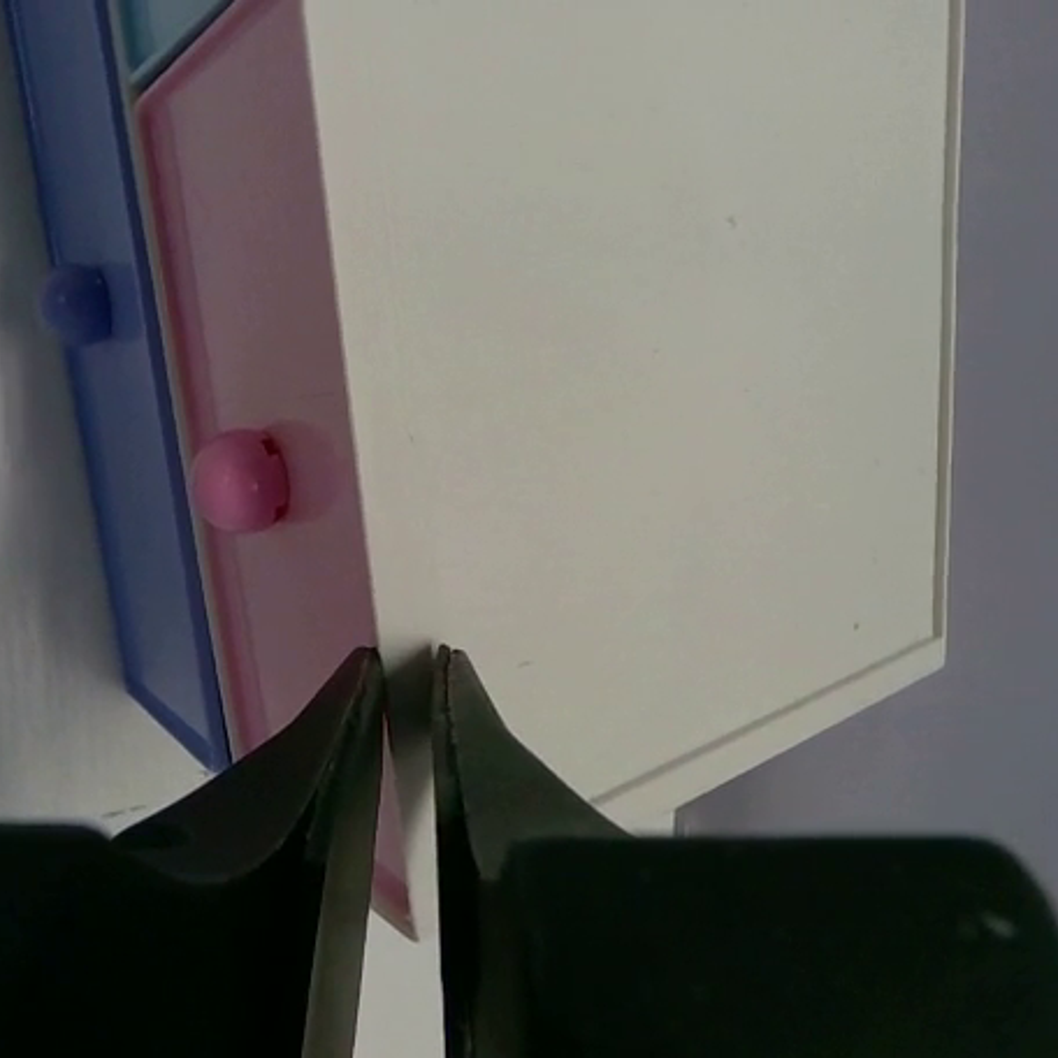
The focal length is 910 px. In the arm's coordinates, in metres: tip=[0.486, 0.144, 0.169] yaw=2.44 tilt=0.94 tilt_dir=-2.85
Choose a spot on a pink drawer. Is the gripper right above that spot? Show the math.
Pink drawer: pixel (226, 121)
Going straight down, the gripper lands at: (407, 671)
Error right in the image ~ -0.020 m
Error up in the image ~ 0.088 m
Image right, in the arm's axes = (cos(yaw), sin(yaw)) = (cos(2.44), sin(2.44)) = (-0.764, 0.645)
Image up, in the arm's axes = (-sin(yaw), cos(yaw)) = (-0.645, -0.764)
Move = error right * image right + error up * image up = -0.020 * (-0.764, 0.645) + 0.088 * (-0.645, -0.764) = (-0.041, -0.080) m
Target = tip + move = (0.486, 0.144) + (-0.041, -0.080) = (0.445, 0.064) m
Length of the move = sqrt((-0.041)**2 + (-0.080)**2) = 0.090 m
Lined up (within 0.02 m)? 0.090 >= 0.02, so no
